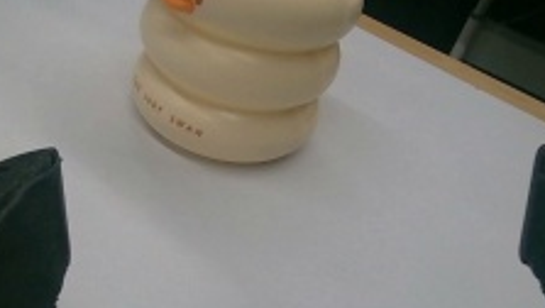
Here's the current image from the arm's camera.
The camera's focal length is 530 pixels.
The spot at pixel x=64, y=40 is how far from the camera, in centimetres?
32.0 cm

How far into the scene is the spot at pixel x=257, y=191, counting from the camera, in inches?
10.3 in

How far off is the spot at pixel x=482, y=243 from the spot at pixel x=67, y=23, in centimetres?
28.2 cm

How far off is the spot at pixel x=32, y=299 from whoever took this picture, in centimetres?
7.8 cm

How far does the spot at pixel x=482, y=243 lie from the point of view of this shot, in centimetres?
28.1 cm

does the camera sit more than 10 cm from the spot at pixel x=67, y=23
yep

